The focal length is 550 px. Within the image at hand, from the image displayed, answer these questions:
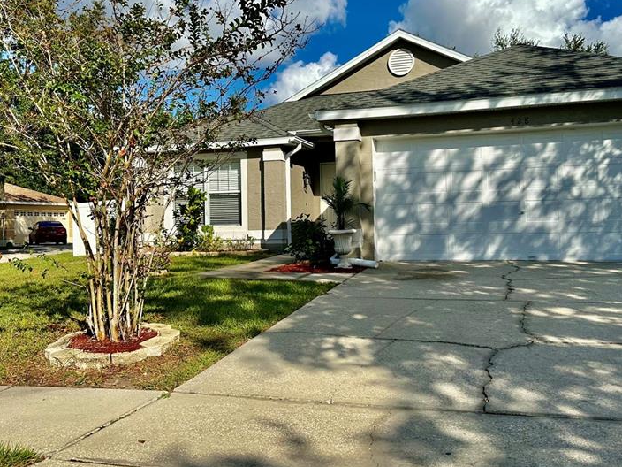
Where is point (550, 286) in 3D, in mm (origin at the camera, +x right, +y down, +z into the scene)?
(3369, 732, 7676)

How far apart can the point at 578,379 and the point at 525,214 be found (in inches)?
260

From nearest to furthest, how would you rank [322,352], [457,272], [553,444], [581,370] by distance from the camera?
[553,444] < [581,370] < [322,352] < [457,272]

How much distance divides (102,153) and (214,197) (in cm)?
976

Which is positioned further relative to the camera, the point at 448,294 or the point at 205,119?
the point at 448,294

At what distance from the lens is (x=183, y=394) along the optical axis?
4401mm

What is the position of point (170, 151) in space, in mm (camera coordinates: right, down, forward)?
(-1361, -804, 5419)

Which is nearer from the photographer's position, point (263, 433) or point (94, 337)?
point (263, 433)

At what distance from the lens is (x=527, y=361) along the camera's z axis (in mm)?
4656

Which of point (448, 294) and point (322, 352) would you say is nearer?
point (322, 352)

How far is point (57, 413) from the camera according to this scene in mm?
4107

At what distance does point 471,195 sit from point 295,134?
562 centimetres

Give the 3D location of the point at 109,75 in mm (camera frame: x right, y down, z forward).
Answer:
(-1815, -1433, 5008)

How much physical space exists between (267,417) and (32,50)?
12.6 ft

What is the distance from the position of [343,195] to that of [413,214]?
1.51 m

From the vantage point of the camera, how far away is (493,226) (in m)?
10.5

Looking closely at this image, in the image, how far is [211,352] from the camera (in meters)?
5.41

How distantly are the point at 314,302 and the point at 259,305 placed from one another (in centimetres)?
72

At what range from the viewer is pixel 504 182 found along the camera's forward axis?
34.0 feet

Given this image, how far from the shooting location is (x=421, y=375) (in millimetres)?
4472

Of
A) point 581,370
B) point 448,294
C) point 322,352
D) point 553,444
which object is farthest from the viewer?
point 448,294

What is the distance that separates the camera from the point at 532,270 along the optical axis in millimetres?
9139

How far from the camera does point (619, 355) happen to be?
15.3 feet
